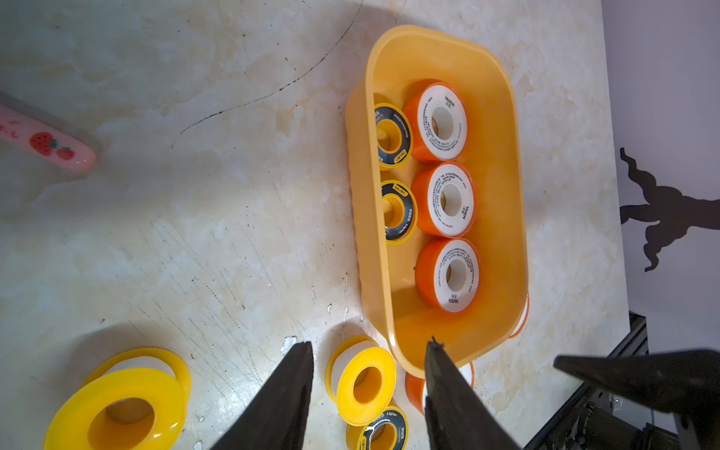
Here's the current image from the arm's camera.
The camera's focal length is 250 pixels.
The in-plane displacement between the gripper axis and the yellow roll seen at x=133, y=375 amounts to 0.123 m to the left and 0.044 m down.
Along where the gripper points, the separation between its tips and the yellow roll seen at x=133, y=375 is 0.022 m.
